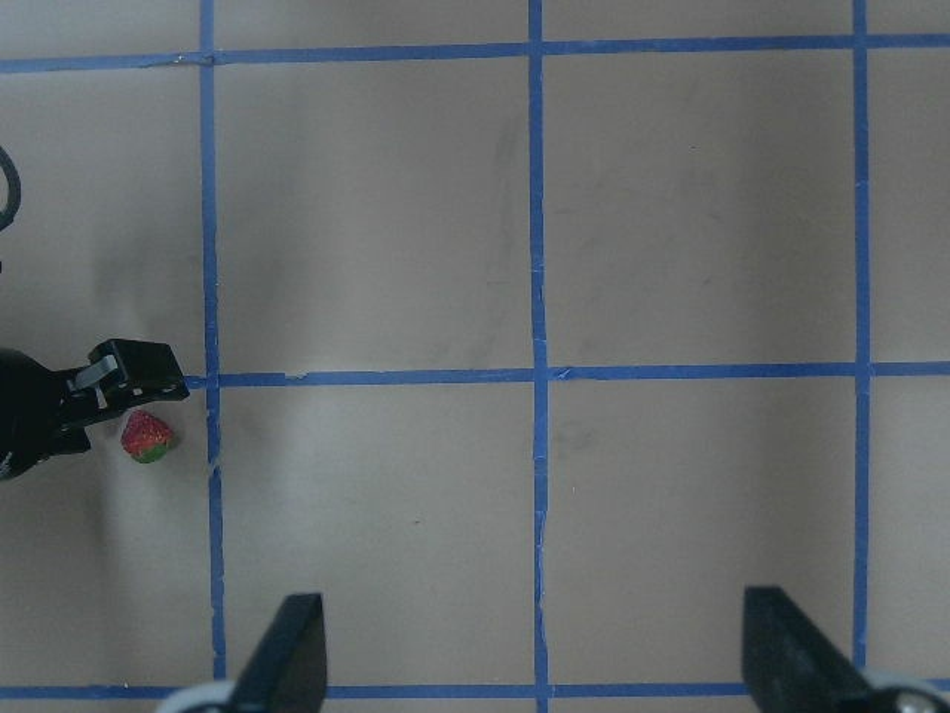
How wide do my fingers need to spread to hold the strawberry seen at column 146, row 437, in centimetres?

3.3 centimetres

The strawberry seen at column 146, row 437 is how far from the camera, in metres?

0.486 metres

